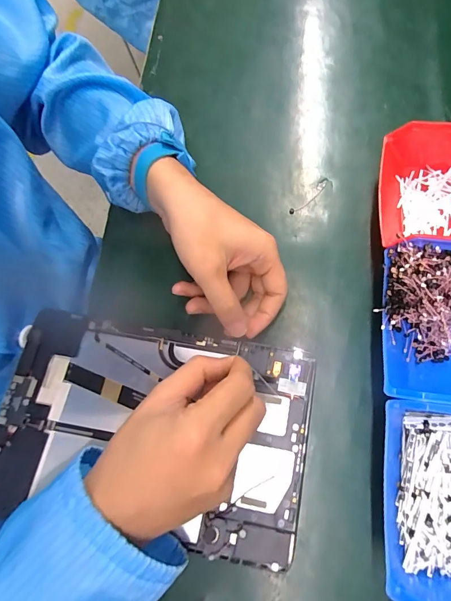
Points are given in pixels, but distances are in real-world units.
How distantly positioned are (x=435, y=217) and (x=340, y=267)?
0.349 ft

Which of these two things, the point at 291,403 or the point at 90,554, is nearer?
the point at 90,554

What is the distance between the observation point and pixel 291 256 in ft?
1.12

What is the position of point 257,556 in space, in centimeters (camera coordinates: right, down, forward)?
(2.8, 17.6, 27.2)

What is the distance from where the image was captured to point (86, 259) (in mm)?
411

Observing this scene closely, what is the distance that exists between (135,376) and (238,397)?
0.367 feet

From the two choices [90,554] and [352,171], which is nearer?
[90,554]

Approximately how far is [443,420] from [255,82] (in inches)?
15.42

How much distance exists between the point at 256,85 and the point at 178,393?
1.117 feet

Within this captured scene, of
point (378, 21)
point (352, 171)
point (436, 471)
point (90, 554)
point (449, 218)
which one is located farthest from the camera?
point (378, 21)

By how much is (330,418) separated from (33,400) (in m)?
0.24

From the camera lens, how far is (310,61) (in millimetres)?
383

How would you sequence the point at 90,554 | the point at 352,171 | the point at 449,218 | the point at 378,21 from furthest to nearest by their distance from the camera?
1. the point at 378,21
2. the point at 352,171
3. the point at 449,218
4. the point at 90,554

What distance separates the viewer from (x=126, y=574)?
239 millimetres

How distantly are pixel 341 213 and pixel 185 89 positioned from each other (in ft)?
0.78

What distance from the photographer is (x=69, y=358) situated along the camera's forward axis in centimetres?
33.1

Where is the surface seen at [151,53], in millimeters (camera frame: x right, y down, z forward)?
(-86, -312, 428)

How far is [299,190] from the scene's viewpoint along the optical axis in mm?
353

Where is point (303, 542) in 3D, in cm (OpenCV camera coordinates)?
(6.7, 18.5, 29.5)

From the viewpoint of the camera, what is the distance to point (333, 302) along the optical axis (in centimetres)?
32.9

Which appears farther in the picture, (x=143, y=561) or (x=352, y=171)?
(x=352, y=171)

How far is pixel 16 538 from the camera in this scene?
0.802ft

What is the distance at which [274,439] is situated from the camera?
290mm
